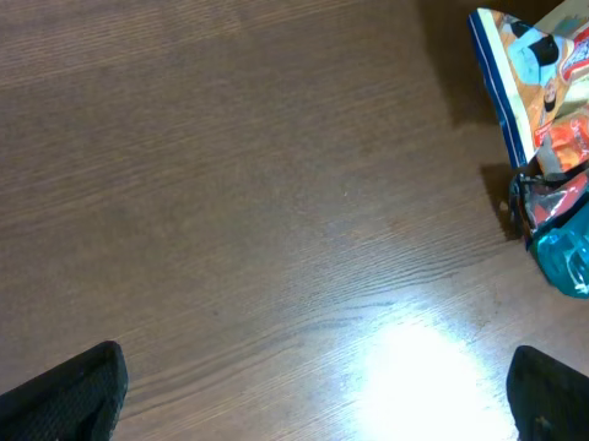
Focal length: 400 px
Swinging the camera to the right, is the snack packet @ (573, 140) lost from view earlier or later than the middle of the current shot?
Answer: Later
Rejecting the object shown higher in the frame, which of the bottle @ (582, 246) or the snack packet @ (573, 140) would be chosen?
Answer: The bottle
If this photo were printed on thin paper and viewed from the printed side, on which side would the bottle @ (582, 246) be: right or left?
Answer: Right
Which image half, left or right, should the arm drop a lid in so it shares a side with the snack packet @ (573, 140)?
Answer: Right
